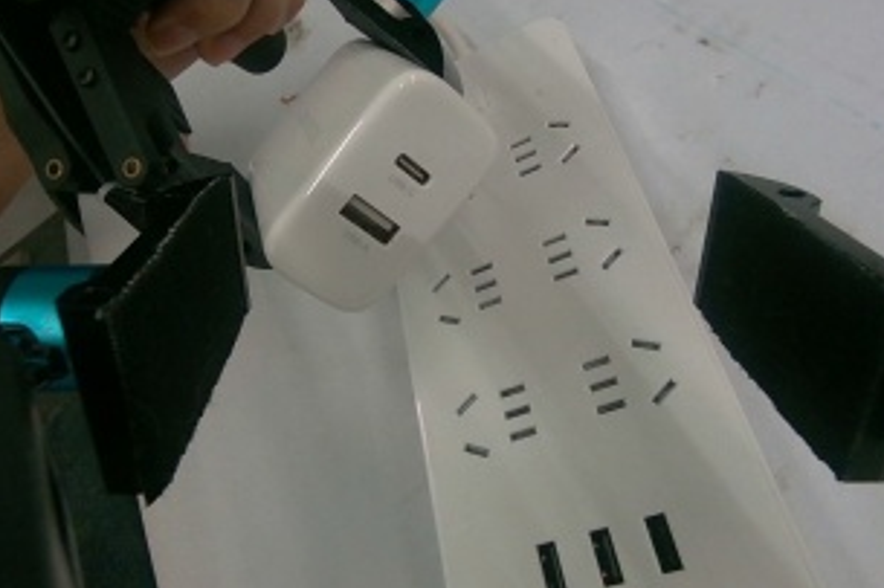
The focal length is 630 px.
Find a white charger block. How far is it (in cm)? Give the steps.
Location: (375, 157)
Edge pixels: (279, 271), (438, 80)
Size in the image = sqrt((438 - 279)^2 + (271 - 80)^2) = 249 px
Physical size: about 4.7 cm
Distance = focal length * physical size / size in the image = 630 * 4.7 / 249 = 11.9 cm
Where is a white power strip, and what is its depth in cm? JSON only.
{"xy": [604, 490], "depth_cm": 15.9}
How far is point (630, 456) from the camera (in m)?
0.159
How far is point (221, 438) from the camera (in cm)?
25.7
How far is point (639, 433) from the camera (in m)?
0.161
